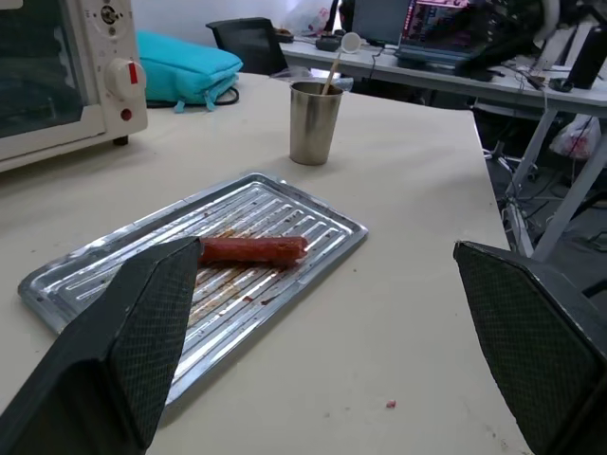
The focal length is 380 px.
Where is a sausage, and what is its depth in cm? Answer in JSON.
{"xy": [251, 250], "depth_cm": 28.2}
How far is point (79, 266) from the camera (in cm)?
26.1
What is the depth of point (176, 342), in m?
0.08
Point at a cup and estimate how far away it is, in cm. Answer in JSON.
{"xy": [313, 124], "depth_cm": 42.7}
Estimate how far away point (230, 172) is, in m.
0.42
